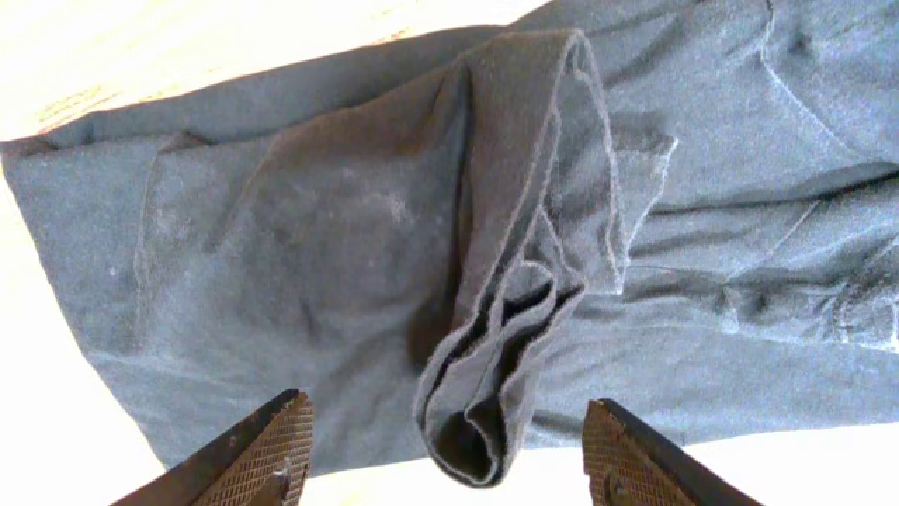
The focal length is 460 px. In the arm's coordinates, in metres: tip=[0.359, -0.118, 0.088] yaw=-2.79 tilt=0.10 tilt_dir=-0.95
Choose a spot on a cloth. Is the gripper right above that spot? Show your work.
Cloth: pixel (472, 226)
Where the gripper would land: (453, 288)
Offset right in the picture ≈ 0.007 m
Offset up in the picture ≈ 0.021 m
Picture right, in the arm's axes = (cos(yaw), sin(yaw)) = (cos(-2.79), sin(-2.79)) = (-0.939, -0.344)
Picture up, in the arm's axes = (-sin(yaw), cos(yaw)) = (0.344, -0.939)
Move = offset right · picture right + offset up · picture up = 0.007 · (-0.939, -0.344) + 0.021 · (0.344, -0.939) = (0.001, -0.022) m
New position = tip + move = (0.359, -0.118) + (0.001, -0.022) = (0.360, -0.140) m
Length of the move = √(0.001² + (-0.022)²) = 0.022 m
Lined up (within 0.02 m)? 0.022 ≥ 0.02, so no
